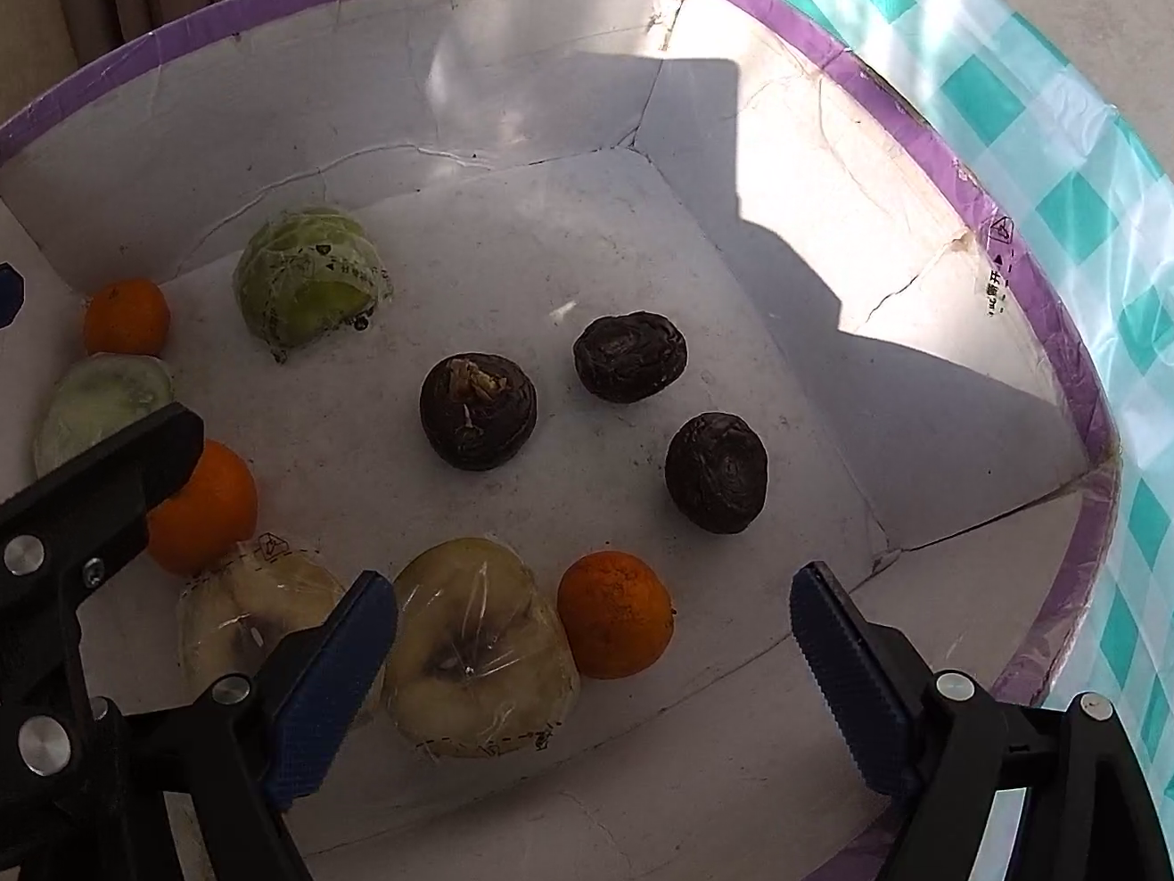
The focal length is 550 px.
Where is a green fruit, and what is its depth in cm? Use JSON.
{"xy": [312, 275], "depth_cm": 16.8}
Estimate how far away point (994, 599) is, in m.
0.109
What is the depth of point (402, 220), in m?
0.221
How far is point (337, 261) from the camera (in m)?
0.174
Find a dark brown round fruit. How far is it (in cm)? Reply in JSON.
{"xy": [718, 469], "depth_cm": 17.5}
